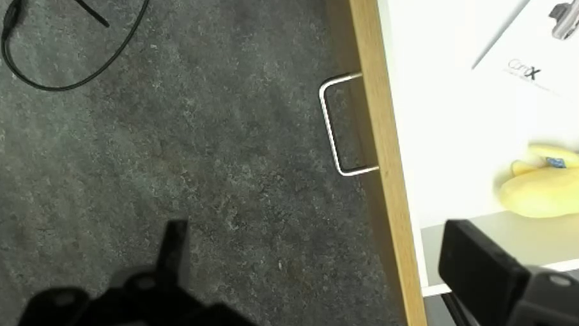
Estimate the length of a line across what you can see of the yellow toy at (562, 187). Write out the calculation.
Actual span ≈ 6.7 cm
Edge pixels: (561, 147), (563, 215)
Span in the image = sqrt((563 - 561)^2 + (215 - 147)^2) = 68 px
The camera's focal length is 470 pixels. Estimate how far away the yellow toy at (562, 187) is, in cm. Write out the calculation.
Distance from the camera = focal length * actual span / span in the image = 470 * 6.7 / 68 = 46.3 cm
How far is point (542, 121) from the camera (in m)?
0.464
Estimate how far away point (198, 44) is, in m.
1.230
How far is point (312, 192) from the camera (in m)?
1.432
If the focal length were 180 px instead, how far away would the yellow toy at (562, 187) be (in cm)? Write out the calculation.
Distance from the camera = focal length * actual span / span in the image = 180 * 6.7 / 68 = 17.7 cm
